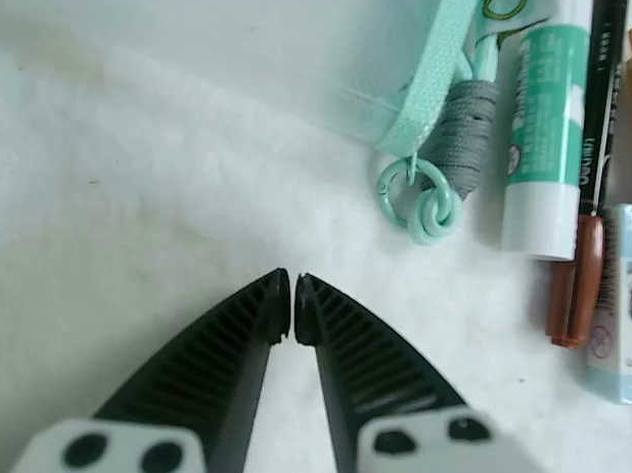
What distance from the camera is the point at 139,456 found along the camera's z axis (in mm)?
70

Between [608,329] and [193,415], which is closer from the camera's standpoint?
[193,415]

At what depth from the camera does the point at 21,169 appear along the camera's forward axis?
0.447ft

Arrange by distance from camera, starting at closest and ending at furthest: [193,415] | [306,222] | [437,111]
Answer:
1. [193,415]
2. [437,111]
3. [306,222]

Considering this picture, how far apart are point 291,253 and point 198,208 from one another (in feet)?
0.102

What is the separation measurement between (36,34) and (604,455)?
0.718ft

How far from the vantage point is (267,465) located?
0.137 metres

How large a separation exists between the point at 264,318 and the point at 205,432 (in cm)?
3.5

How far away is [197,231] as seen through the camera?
13.9cm

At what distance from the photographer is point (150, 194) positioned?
13.9 centimetres

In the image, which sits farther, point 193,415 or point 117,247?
point 117,247

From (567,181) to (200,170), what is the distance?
108 mm

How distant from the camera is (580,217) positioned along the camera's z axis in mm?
139

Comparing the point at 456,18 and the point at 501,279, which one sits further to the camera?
the point at 501,279

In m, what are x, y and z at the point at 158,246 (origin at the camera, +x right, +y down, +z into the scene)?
(-0.047, 0.003, 0.138)

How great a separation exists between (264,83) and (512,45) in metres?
0.081

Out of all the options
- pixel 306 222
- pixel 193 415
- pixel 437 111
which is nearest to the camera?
pixel 193 415

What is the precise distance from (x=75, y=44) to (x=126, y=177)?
0.043m

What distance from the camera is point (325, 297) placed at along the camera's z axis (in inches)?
4.75

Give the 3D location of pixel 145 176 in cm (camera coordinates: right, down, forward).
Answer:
(-5.1, -1.8, 13.9)

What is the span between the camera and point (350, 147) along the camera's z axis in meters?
0.145

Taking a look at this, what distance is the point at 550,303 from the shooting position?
5.63 inches

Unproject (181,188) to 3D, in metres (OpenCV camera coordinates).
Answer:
(-0.040, -0.014, 0.140)
